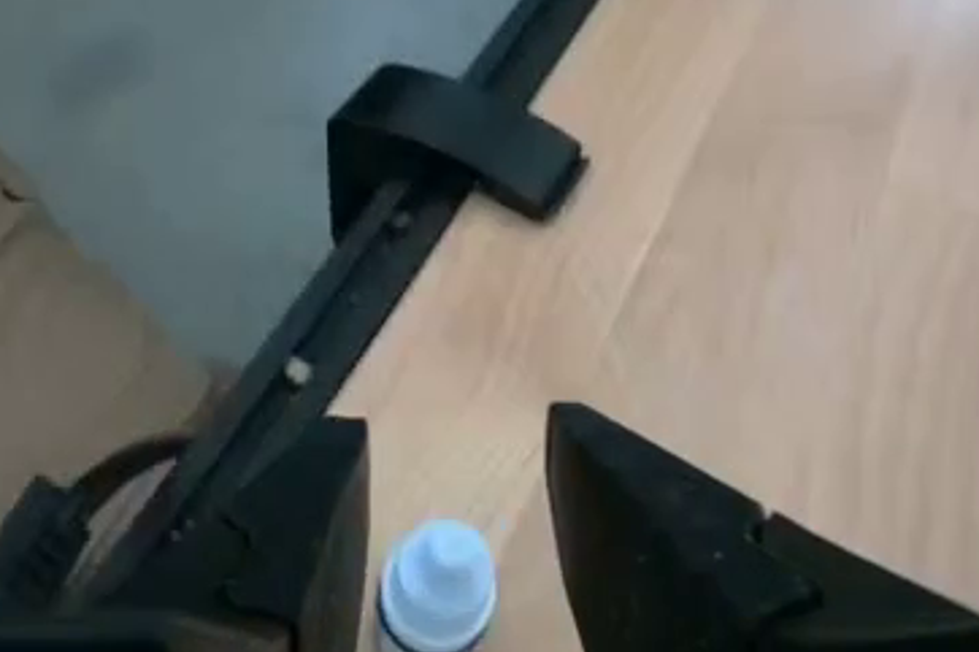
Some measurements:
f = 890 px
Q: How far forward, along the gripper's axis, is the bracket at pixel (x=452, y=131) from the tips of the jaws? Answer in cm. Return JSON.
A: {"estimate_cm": 11.6}
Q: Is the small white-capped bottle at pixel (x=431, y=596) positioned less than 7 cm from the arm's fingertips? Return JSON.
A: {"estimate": true}
